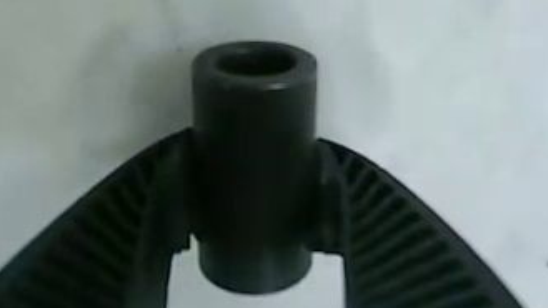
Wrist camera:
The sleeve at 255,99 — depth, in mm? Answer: The sleeve at 255,99 sits about 117 mm away.
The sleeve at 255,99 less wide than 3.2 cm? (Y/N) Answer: Y
